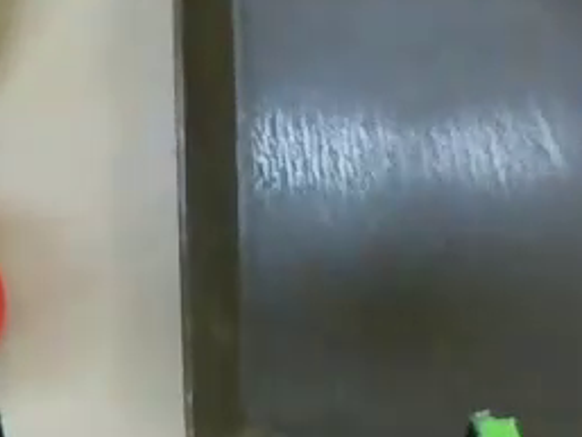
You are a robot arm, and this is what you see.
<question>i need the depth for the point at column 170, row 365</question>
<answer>35.3 cm.</answer>
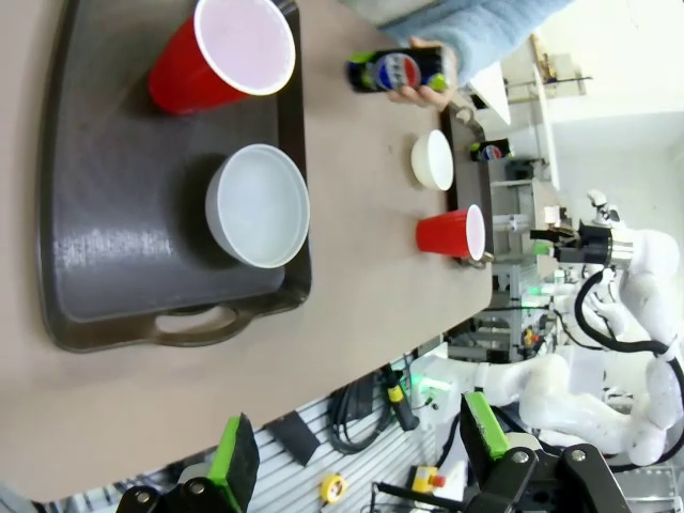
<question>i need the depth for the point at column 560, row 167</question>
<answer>327.5 cm.</answer>
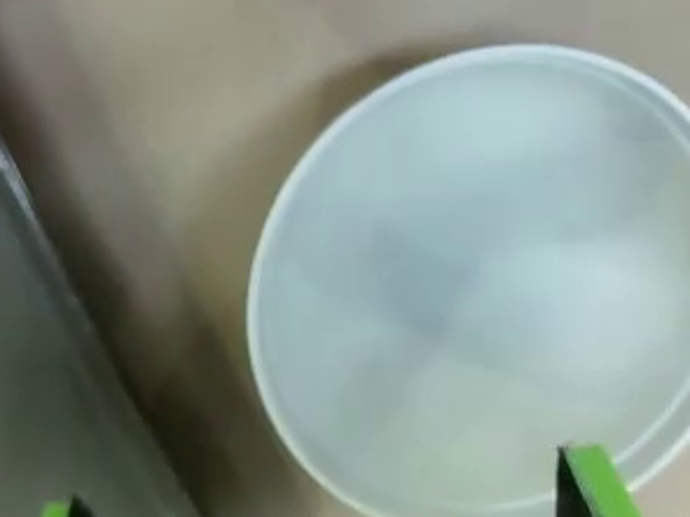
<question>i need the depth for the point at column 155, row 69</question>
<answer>20.1 cm.</answer>
